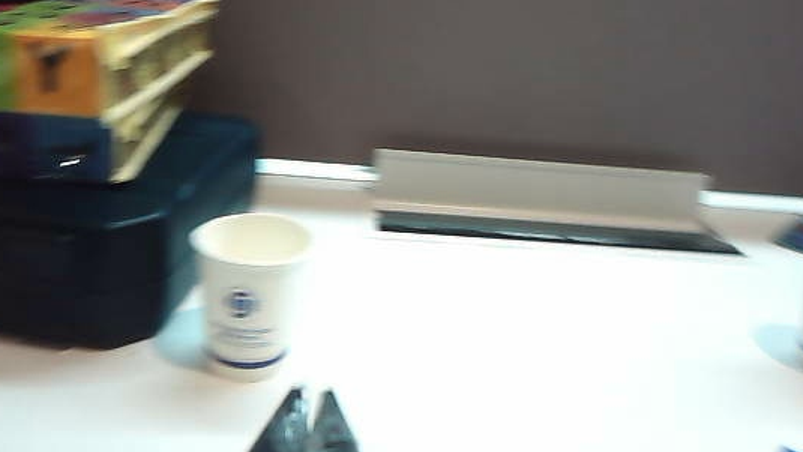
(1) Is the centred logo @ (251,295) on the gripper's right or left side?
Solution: left
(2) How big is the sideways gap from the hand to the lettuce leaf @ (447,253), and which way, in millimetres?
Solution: lettuce leaf not visible
